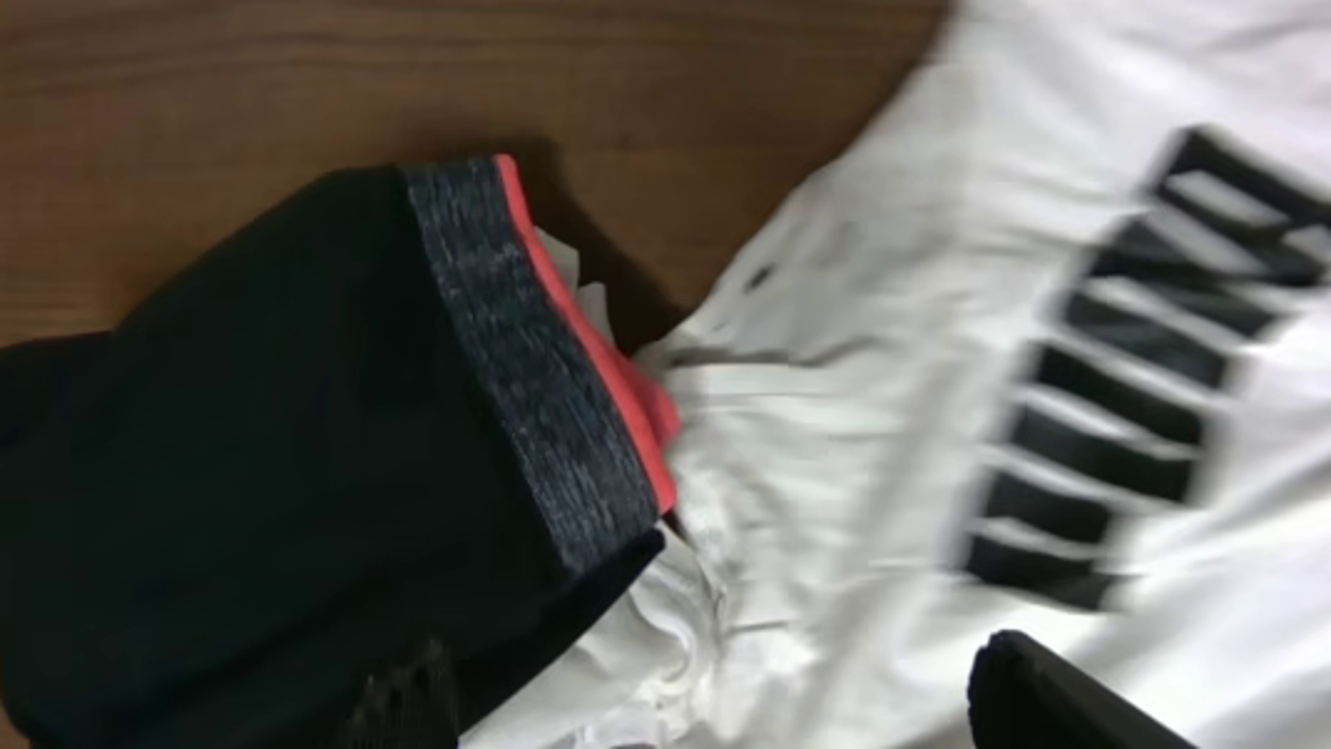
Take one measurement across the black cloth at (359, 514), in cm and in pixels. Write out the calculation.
Physical span ≈ 21.0 cm
Edge pixels: (0, 692), (600, 395)
Span in the image = √((600 - 0)² + (692 - 395)²) = 669 px
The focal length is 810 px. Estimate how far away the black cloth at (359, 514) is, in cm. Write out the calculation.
Depth = focal length · physical span / span in the image = 810 · 21.0 / 669 = 25.4 cm
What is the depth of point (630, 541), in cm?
27.5
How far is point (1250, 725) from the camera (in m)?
0.317
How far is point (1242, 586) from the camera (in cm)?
32.5
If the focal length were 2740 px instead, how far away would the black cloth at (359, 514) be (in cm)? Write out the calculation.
Depth = focal length · physical span / span in the image = 2740 · 21.0 / 669 = 86.0 cm
